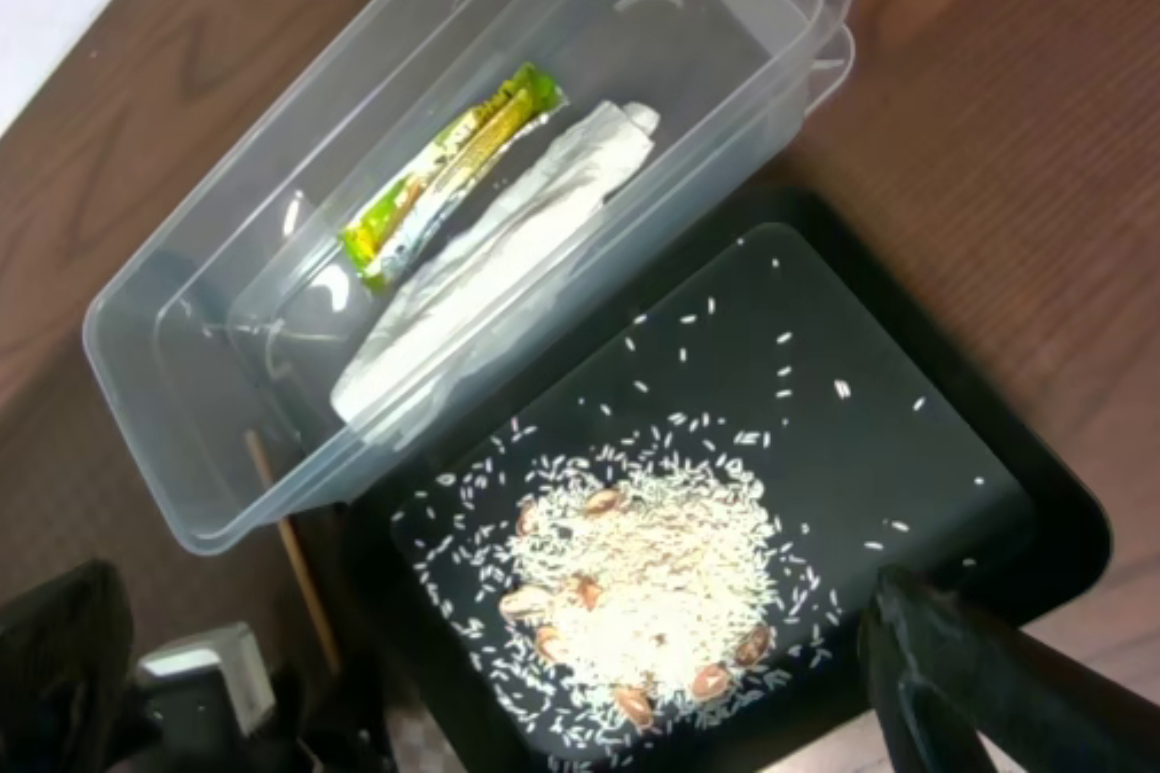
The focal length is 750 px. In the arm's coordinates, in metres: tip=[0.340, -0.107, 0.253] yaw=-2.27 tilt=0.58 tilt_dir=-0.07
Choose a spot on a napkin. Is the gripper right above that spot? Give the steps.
Napkin: at (494, 258)
Where the gripper would land: (695, 453)
Gap right in the picture ≈ -0.087 m
Gap up in the picture ≈ 0.088 m
Picture right, in the arm's axes = (cos(yaw), sin(yaw)) = (cos(-2.27), sin(-2.27)) = (-0.644, -0.765)
Picture up, in the arm's axes = (-sin(yaw), cos(yaw)) = (0.765, -0.644)
Move = gap right * picture right + gap up * picture up = -0.087 * (-0.644, -0.765) + 0.088 * (0.765, -0.644) = (0.123, 0.010) m
Goal = tip + move = (0.340, -0.107) + (0.123, 0.010) = (0.463, -0.097) m
Distance to move = sqrt(0.123^2 + 0.010^2) = 0.123 m
Lined up (within 0.02 m)? 0.123 >= 0.02, so no
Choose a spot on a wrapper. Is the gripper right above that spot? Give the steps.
Wrapper: at (450, 166)
Where the gripper would land: (695, 453)
Gap right in the picture ≈ -0.109 m
Gap up in the picture ≈ 0.133 m
Picture right, in the arm's axes = (cos(yaw), sin(yaw)) = (cos(-2.27), sin(-2.27)) = (-0.644, -0.765)
Picture up, in the arm's axes = (-sin(yaw), cos(yaw)) = (0.765, -0.644)
Move = gap right * picture right + gap up * picture up = -0.109 * (-0.644, -0.765) + 0.133 * (0.765, -0.644) = (0.172, -0.002) m
Goal = tip + move = (0.340, -0.107) + (0.172, -0.002) = (0.512, -0.109) m
Distance to move = sqrt(0.172^2 + (-0.002)^2) = 0.172 m
Lined up (within 0.02 m)? 0.172 >= 0.02, so no
